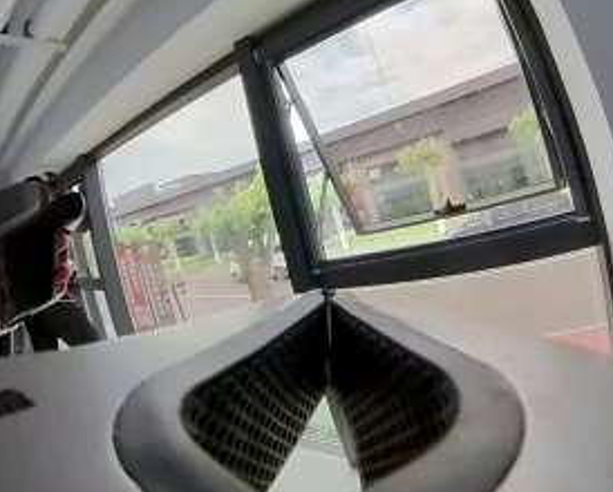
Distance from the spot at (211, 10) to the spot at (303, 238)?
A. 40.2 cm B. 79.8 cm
B

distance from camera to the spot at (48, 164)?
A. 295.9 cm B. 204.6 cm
B

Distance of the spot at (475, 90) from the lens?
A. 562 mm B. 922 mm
B

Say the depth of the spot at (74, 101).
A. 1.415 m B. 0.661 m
A

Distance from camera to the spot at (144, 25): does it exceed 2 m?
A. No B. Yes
A

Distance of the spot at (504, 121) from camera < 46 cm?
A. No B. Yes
A

